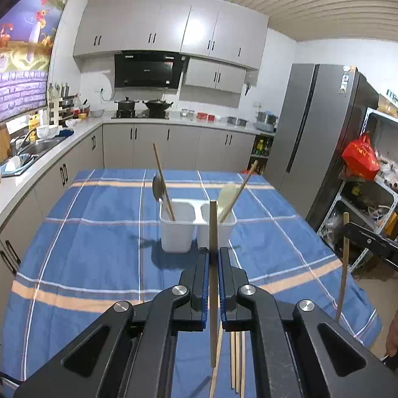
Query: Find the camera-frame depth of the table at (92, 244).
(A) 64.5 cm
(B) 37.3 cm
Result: B
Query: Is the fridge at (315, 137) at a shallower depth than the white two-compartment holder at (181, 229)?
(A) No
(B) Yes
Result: A
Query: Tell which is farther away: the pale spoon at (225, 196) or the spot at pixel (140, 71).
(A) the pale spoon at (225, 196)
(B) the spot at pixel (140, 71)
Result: B
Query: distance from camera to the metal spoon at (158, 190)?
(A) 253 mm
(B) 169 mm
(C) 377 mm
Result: C
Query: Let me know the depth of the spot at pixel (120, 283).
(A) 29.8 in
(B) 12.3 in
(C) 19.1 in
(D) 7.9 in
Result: B
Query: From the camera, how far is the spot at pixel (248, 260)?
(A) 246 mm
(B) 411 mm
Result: B
